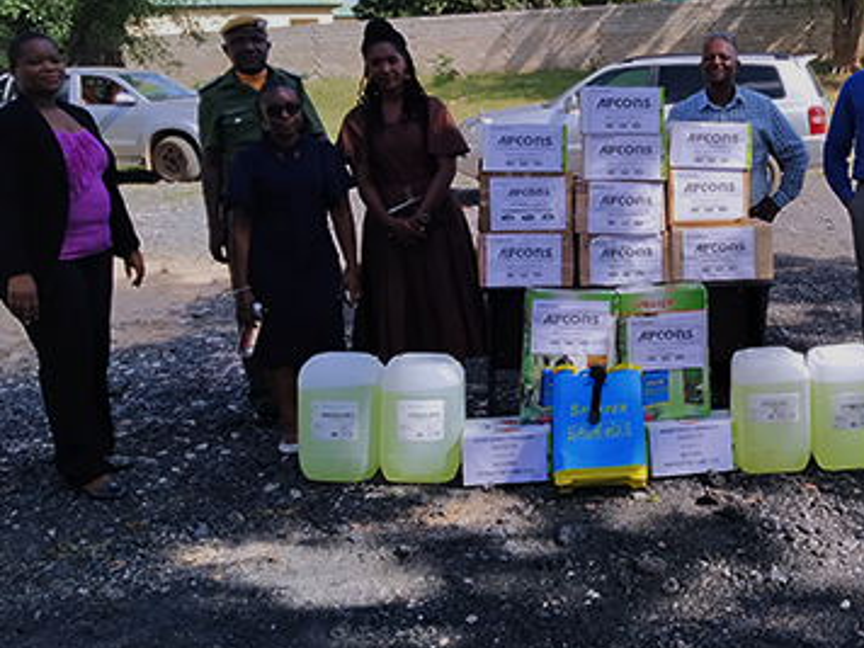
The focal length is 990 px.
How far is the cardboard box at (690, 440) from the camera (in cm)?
443.8
